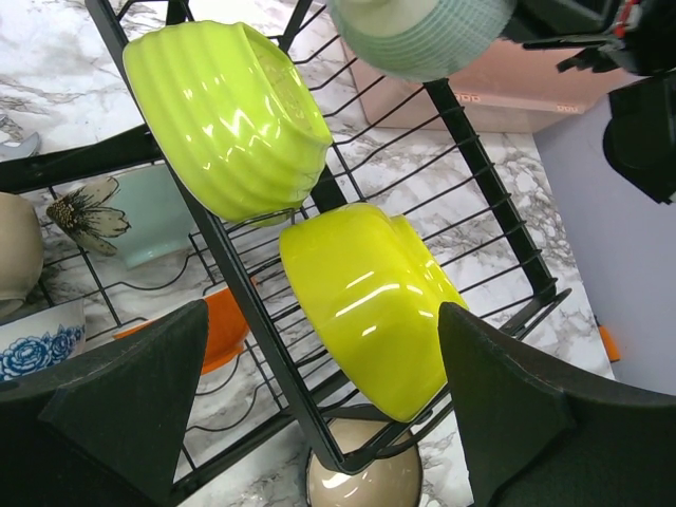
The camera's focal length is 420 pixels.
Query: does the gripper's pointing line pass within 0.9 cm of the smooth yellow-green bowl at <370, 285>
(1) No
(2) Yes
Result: 1
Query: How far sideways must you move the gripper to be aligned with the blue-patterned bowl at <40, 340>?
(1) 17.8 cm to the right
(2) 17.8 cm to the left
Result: 2
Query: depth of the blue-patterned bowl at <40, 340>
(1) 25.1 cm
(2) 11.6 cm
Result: 1
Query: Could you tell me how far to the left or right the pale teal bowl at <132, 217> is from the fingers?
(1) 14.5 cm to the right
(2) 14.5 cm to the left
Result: 2
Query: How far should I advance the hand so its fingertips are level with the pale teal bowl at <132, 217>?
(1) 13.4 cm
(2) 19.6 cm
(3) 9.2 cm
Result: 1
